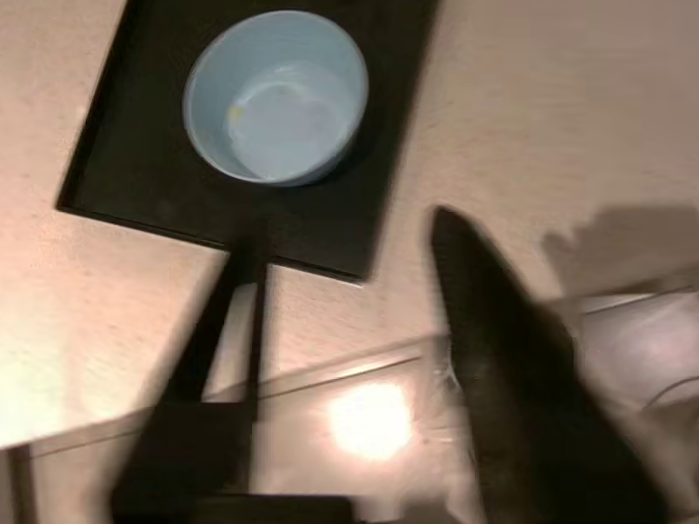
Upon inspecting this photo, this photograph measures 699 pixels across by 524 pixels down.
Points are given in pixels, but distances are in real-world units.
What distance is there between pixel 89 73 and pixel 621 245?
43.1 centimetres

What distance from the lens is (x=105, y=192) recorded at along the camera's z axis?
16.95 inches

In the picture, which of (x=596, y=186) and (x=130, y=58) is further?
(x=130, y=58)

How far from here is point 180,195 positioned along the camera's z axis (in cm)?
42.0

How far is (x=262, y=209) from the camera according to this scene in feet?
1.330

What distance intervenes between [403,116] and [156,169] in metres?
0.193

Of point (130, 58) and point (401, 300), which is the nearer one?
point (401, 300)

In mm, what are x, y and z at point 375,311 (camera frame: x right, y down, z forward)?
(17, 33, 381)

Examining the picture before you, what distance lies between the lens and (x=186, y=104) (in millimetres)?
380

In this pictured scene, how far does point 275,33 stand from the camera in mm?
394

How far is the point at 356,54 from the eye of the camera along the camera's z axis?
14.65 inches

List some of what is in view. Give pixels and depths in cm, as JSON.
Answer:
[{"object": "dish", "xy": [275, 96], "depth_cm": 42.0}]

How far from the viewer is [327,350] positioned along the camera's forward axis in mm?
381

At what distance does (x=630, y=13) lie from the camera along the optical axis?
39.2 cm

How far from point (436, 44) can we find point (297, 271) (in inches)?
7.64

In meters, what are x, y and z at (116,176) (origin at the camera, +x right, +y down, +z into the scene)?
(-0.185, -0.068, 0.432)

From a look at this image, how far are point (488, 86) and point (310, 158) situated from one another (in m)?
0.135
